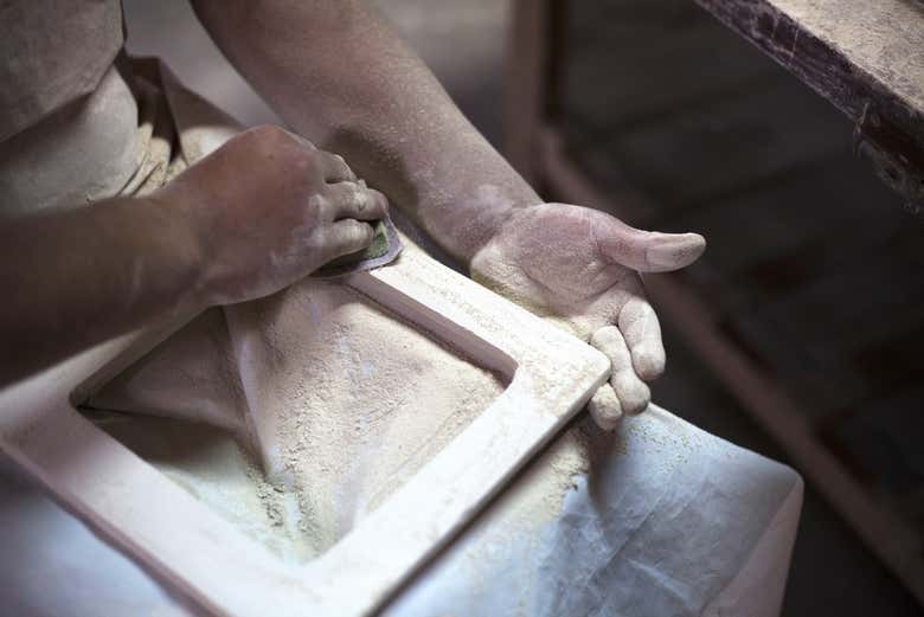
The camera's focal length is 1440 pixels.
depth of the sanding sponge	102.9 cm
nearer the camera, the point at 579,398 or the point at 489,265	The point at 579,398
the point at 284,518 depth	98.0 cm
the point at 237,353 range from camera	102.9 cm
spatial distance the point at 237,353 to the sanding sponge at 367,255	11.7 cm
